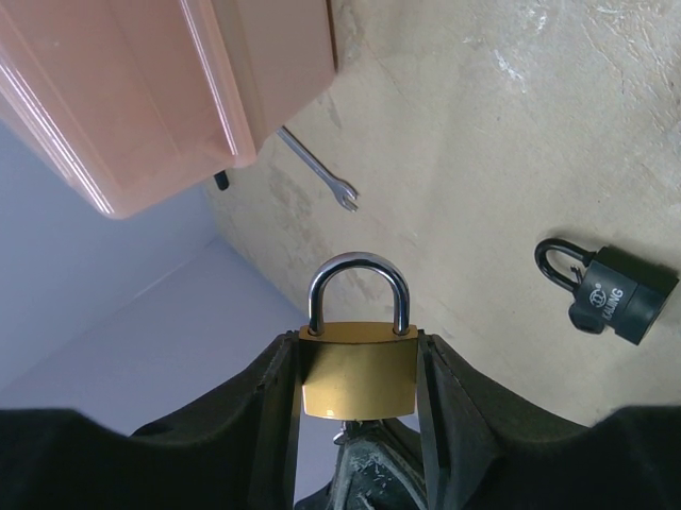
the brass padlock at [358, 355] physical width	3.7 cm
proximity winner the black padlock at [620, 291] vs the steel shackle at [358, 259]	The steel shackle
range to the brass padlock at [358, 355]	13.9 cm
